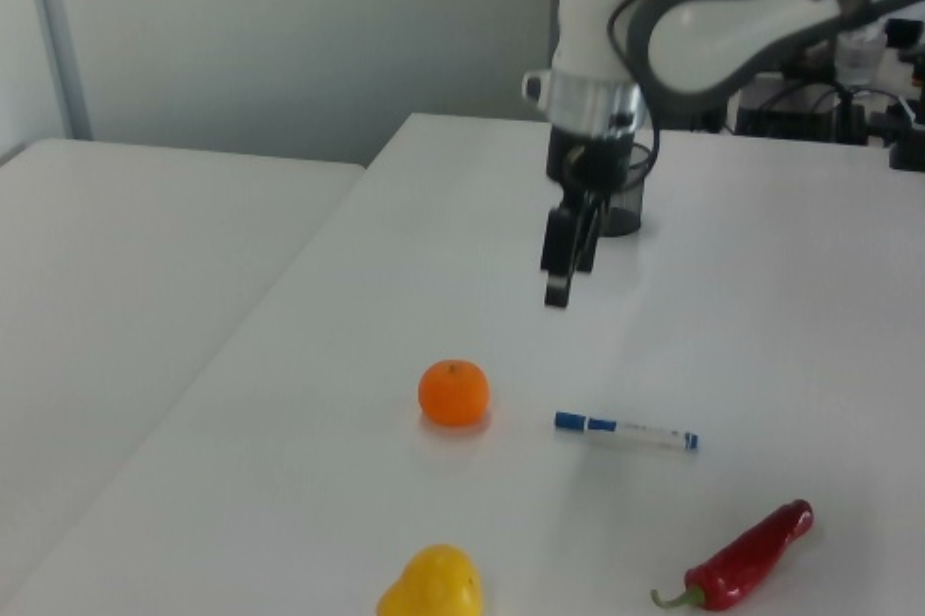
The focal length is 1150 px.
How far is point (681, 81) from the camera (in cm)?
86.1
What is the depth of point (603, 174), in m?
1.021
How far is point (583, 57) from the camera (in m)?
0.969
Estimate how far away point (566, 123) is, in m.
1.002
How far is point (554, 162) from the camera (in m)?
1.036
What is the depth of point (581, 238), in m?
1.067
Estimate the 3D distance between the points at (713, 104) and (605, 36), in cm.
12.6
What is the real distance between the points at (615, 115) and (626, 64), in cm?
4.3
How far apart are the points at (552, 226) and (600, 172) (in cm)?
6.3
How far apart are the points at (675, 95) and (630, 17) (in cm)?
10.8
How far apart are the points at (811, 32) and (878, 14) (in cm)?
4.5
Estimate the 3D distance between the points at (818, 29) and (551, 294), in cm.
33.1
